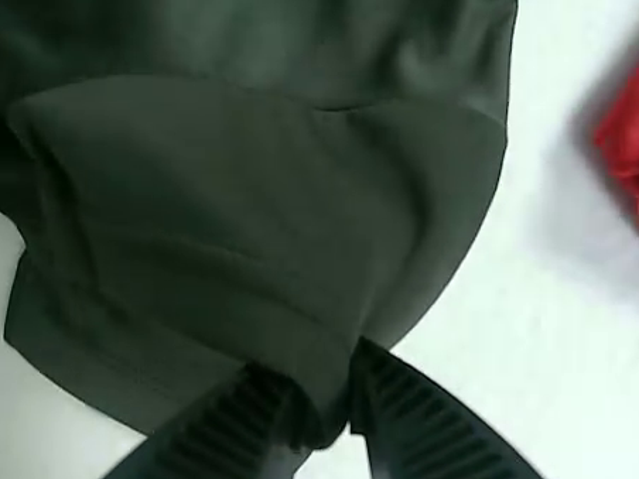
1. In terms of distance from the camera, does the point at (x=638, y=147) exceed the point at (x=380, y=428)? True or false?
True
2. In terms of distance from the camera, does the point at (x=550, y=270) exceed the point at (x=383, y=393)? True or false?
True
3. Checking: how far is the point at (x=522, y=208) from my camera right now? Tell me briefly.
Roughly 0.245 m from the viewpoint.
4. Find the depth of the point at (x=585, y=308). Answer in a sentence.
It's roughly 0.244 m from the lens.
